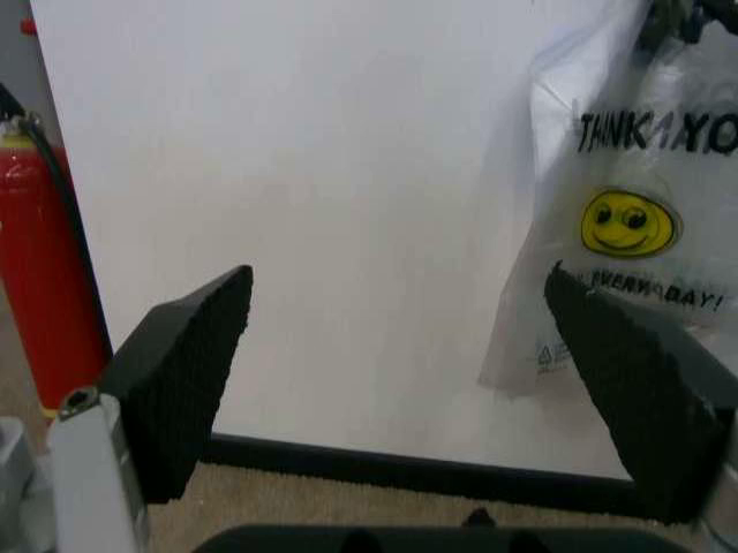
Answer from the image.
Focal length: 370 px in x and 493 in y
closer one (point x=431, y=55, point x=610, y=70): point x=610, y=70
real distance point x=431, y=55 to point x=158, y=129 (mm): 382
point x=379, y=285 depth value (mm): 543
estimated 3D distance, point x=35, y=194 to point x=421, y=424 (mm): 650
sensor-to-point x=158, y=129 distance (mm): 524
measured distance point x=379, y=285 to point x=241, y=480 (mm): 365
point x=35, y=194 range from camera (mm): 561
range to point x=241, y=480 (mm): 648
